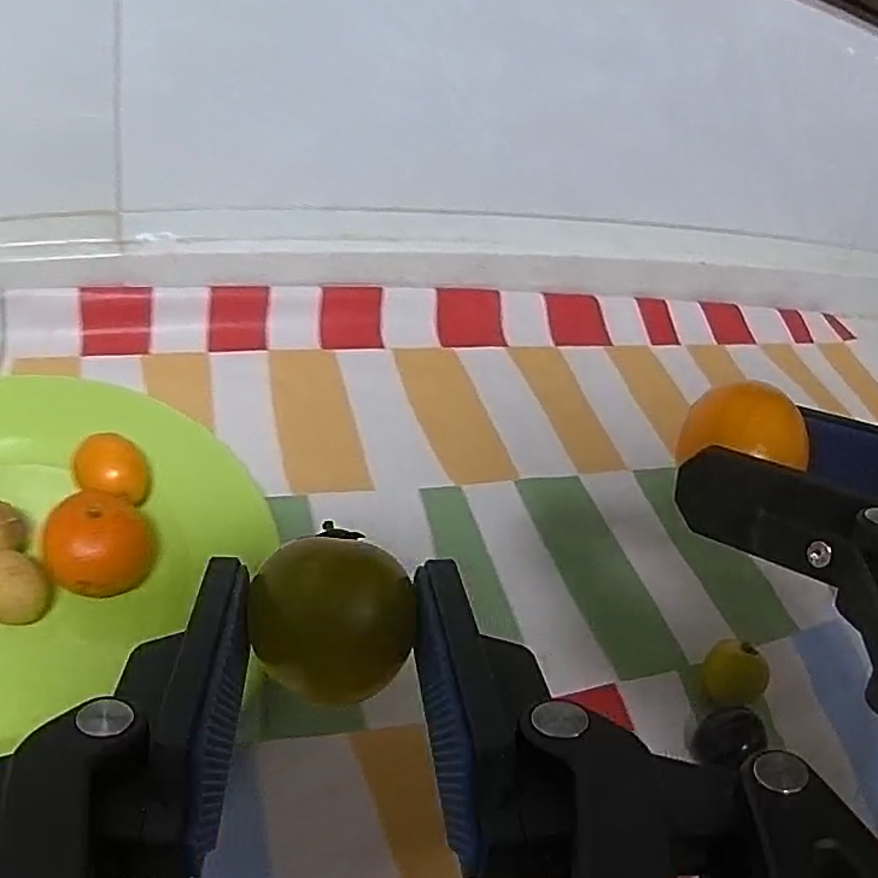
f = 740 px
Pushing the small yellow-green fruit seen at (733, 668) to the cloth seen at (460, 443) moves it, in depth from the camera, farther
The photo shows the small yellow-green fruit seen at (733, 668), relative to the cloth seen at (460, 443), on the right.
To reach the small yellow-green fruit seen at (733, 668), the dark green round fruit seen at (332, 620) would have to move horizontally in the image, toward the right.
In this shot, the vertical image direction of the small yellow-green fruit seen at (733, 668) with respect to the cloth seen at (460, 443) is down.
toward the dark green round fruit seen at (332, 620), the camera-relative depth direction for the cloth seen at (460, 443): closer
